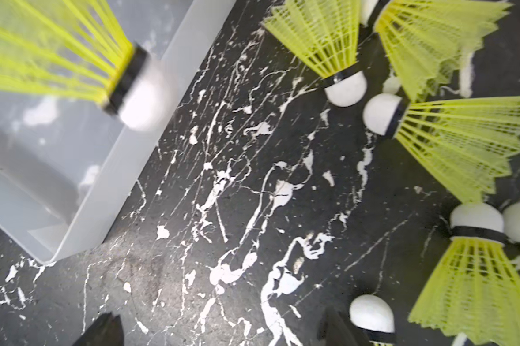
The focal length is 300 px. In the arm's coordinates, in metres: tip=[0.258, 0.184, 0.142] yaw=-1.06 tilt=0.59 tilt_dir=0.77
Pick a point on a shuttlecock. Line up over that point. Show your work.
Shuttlecock: pixel (460, 137)
Where the gripper would land: (253, 249)
Offset right in the image ~ 0.121 m
Offset up in the image ~ 0.071 m
Image right, in the arm's axes = (cos(yaw), sin(yaw)) = (cos(-1.06), sin(-1.06)) = (0.489, -0.872)
Image up, in the arm's axes = (-sin(yaw), cos(yaw)) = (0.872, 0.489)
Move = offset right * image right + offset up * image up = 0.121 * (0.489, -0.872) + 0.071 * (0.872, 0.489) = (0.121, -0.071) m
Goal = tip + move = (0.258, 0.184) + (0.121, -0.071) = (0.379, 0.113) m
Distance to move = sqrt(0.121**2 + (-0.071)**2) = 0.140 m
Lined up before moving (within 0.02 m)? 0.140 >= 0.02, so no
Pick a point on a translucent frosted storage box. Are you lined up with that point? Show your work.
Translucent frosted storage box: pixel (39, 158)
Where the gripper would land: (253, 249)
Offset right in the image ~ -0.187 m
Offset up in the image ~ 0.067 m
Image right, in the arm's axes = (cos(yaw), sin(yaw)) = (cos(-1.06), sin(-1.06)) = (0.489, -0.872)
Image up, in the arm's axes = (-sin(yaw), cos(yaw)) = (0.872, 0.489)
Move = offset right * image right + offset up * image up = -0.187 * (0.489, -0.872) + 0.067 * (0.872, 0.489) = (-0.033, 0.196) m
Goal = tip + move = (0.258, 0.184) + (-0.033, 0.196) = (0.225, 0.380) m
Distance to move = sqrt((-0.033)**2 + 0.196**2) = 0.199 m
Lined up (within 0.02 m)? 0.199 >= 0.02, so no
